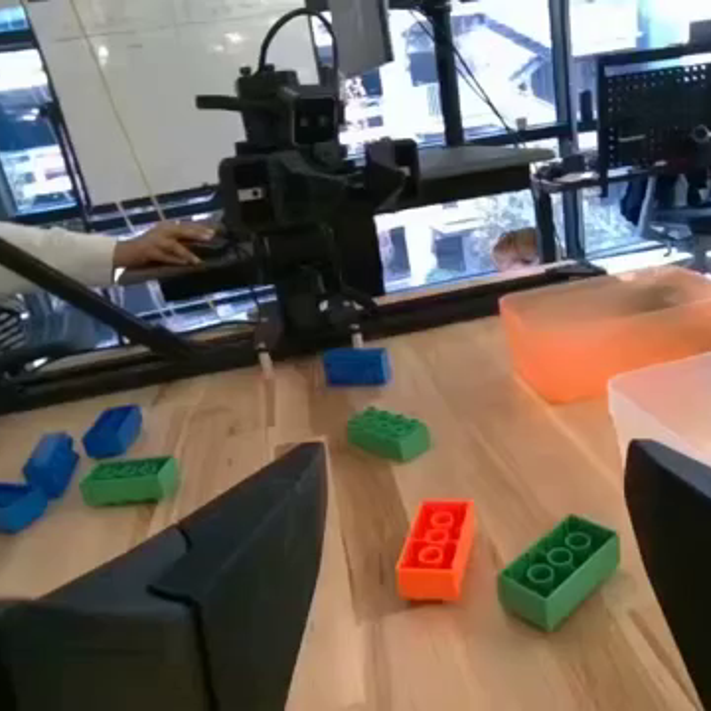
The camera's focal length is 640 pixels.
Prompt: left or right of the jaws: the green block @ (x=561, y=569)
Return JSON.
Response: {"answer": "right"}

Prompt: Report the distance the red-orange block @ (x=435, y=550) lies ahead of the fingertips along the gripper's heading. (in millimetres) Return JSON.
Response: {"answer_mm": 197}

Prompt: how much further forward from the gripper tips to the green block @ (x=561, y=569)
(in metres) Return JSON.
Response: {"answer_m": 0.17}

